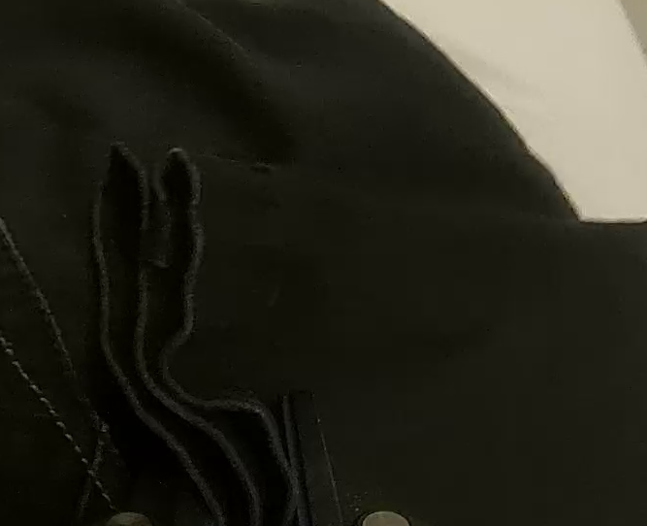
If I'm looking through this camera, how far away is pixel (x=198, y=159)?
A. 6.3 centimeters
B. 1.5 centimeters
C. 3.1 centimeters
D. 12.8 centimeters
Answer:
D
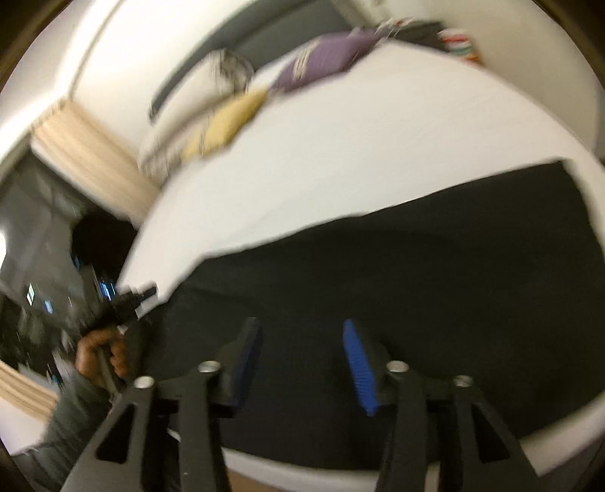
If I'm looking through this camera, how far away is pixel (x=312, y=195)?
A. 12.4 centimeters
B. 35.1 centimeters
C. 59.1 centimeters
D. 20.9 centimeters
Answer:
B
